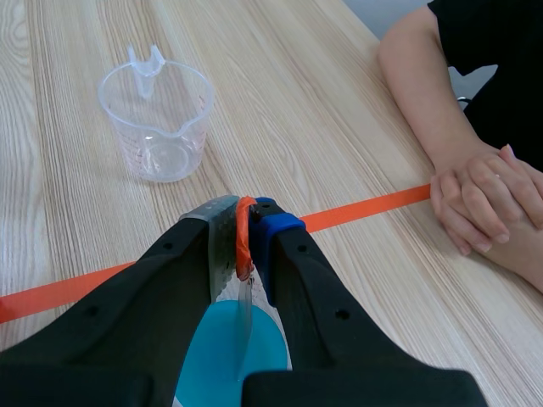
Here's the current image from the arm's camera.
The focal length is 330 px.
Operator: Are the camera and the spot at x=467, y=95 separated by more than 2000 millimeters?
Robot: No.
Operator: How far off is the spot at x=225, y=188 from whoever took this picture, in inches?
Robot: 13.6 inches.
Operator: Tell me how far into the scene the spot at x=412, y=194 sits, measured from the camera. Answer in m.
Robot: 0.406 meters.
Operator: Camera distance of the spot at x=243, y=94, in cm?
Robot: 44.0 centimeters.
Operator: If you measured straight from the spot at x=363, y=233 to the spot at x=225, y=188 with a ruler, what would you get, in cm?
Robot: 15.4 centimeters.
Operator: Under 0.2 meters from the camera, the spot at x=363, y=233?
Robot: No.
